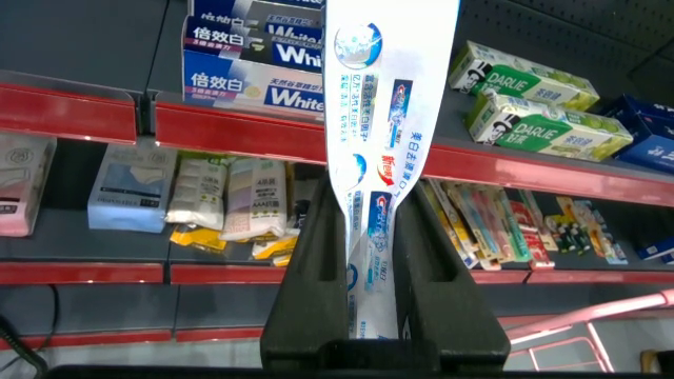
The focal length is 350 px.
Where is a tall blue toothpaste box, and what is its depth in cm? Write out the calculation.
Location: (647, 119)
Edges: (634, 162), (649, 103)
Size in the image = √((649 - 634)² + (162 - 103)²) = 61 px
Actual size ≈ 9.5 cm
Distance = focal length × actual size / size in the image = 350 × 9.5 / 61 = 54.5 cm
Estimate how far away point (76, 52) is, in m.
0.293
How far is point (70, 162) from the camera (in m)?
0.665
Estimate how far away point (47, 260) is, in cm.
57.8
